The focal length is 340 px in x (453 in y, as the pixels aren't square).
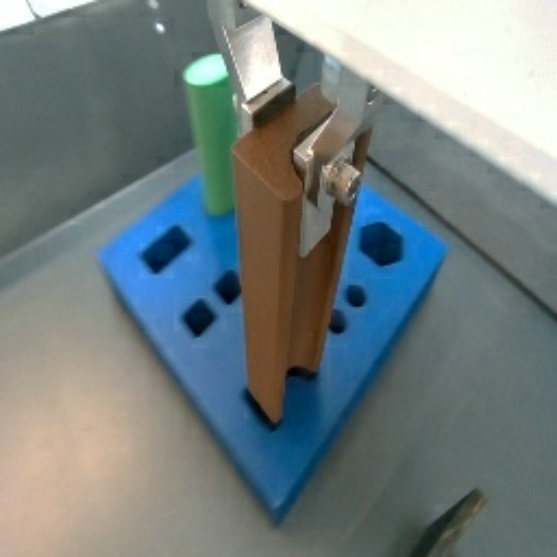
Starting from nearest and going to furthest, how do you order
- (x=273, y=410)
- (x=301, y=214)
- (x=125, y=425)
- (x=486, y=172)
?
(x=301, y=214) < (x=273, y=410) < (x=125, y=425) < (x=486, y=172)

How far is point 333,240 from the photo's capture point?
0.165 metres

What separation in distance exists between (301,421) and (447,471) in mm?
127

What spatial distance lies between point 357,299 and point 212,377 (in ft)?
0.437

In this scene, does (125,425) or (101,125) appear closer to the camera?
(125,425)

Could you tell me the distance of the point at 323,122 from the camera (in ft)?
0.429

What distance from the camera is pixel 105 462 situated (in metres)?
0.267

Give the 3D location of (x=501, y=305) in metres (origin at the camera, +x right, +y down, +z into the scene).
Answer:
(0.229, 0.020, 0.336)

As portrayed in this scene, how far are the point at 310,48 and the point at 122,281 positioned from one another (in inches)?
15.08

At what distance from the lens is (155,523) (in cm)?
24.6

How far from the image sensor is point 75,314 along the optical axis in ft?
1.099

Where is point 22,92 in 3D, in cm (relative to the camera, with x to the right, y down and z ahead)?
(-25.1, -14.0, 33.8)

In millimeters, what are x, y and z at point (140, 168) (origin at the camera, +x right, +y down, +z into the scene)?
(-168, -105, 431)

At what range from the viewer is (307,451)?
221mm

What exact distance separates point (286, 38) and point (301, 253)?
0.433 m

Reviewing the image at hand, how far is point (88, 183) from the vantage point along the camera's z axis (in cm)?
39.9

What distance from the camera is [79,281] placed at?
0.355 meters

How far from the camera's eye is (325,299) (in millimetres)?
191

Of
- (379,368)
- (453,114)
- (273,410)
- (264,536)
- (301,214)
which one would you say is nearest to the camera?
(453,114)

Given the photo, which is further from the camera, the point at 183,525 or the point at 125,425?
the point at 125,425

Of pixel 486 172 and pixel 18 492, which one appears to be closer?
pixel 18 492

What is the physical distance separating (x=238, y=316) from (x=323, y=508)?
125 mm

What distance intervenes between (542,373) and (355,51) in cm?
33.1
